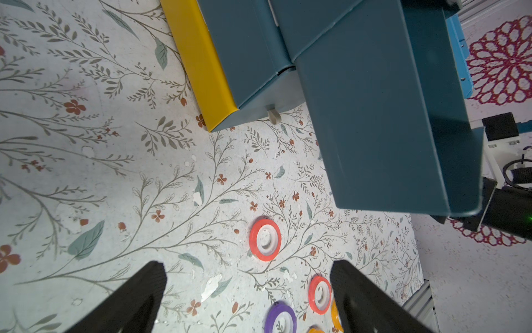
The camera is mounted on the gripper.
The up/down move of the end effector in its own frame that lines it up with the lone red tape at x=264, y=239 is 5.0in down.
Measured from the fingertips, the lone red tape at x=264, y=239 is 7.4in away.
